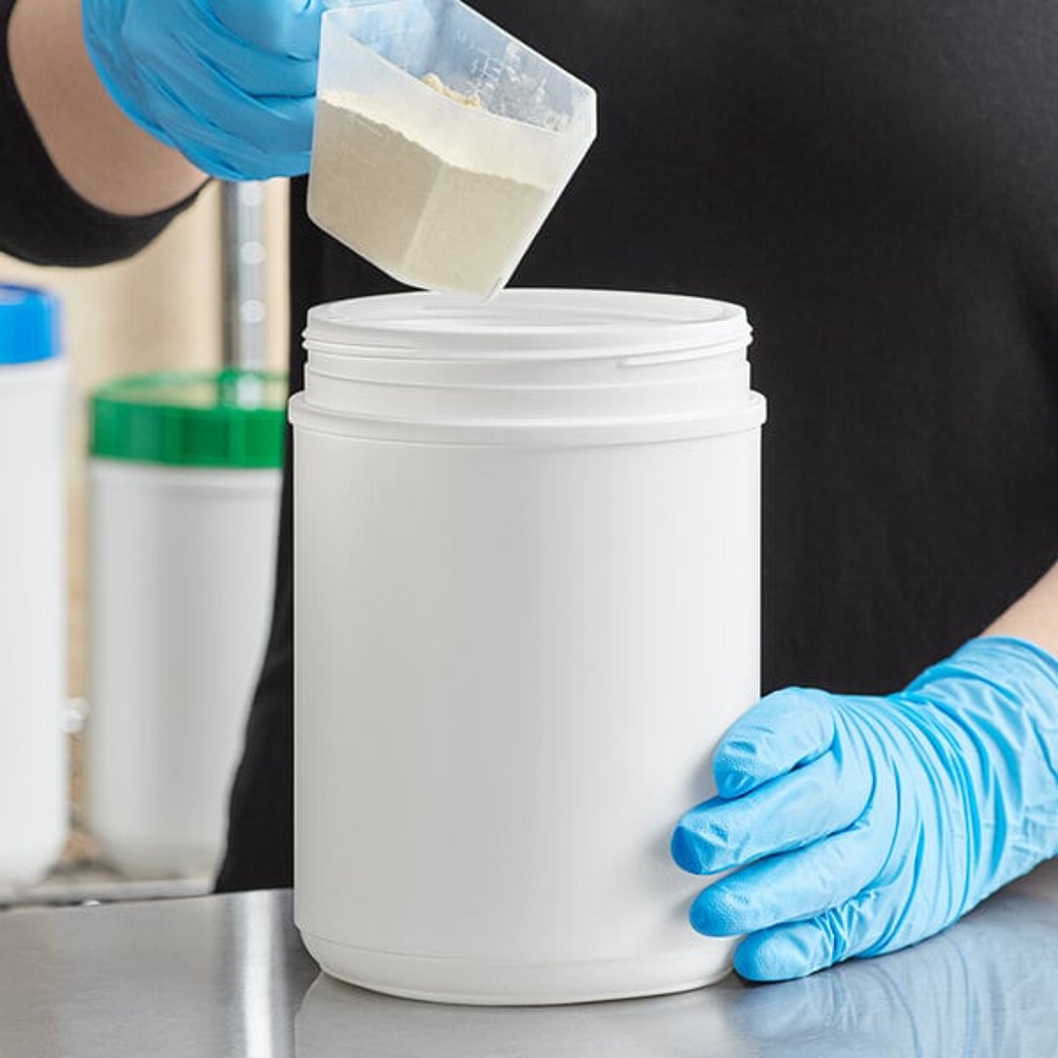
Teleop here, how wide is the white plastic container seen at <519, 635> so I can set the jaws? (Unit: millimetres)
Probably around 115 millimetres.
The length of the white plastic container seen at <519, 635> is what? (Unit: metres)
Around 0.177 metres, longest side.
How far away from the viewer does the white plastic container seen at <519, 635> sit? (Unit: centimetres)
It's roughly 80.8 centimetres from the lens.
